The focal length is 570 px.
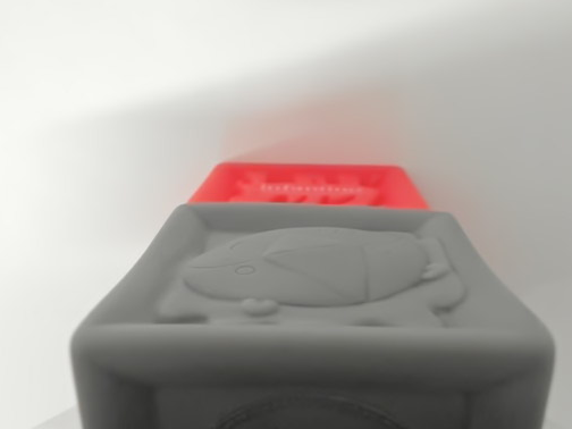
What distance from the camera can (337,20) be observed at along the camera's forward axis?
6.21 inches

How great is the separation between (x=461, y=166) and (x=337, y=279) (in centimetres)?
9.5

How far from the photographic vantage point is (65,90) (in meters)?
0.17

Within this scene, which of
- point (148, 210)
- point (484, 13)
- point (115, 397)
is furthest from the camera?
point (148, 210)

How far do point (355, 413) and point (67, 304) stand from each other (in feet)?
0.46

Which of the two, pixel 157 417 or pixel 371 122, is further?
pixel 371 122

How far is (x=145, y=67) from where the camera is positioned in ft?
0.54

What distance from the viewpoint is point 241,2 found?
0.16 metres

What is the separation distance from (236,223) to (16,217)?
10.0 centimetres

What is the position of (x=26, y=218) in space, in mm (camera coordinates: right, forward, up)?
(-78, 178, -1)

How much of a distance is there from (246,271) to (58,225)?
0.11 m

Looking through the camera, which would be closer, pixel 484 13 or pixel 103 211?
pixel 484 13

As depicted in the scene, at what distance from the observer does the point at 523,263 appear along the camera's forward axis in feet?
0.57

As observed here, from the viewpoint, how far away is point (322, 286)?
0.277 ft

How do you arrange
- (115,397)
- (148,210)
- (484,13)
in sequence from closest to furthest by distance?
(115,397), (484,13), (148,210)

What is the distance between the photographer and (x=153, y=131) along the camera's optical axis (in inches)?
6.65

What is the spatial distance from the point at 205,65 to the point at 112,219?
0.178 feet

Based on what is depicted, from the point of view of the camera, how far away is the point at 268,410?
0.232ft

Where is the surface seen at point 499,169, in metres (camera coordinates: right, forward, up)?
(0.063, 0.166, 0.013)

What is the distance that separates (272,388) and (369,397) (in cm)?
1.2

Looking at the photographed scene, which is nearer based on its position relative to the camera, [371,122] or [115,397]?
[115,397]

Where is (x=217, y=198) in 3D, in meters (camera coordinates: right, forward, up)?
(-0.016, 0.139, 0.004)

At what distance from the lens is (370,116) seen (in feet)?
0.54
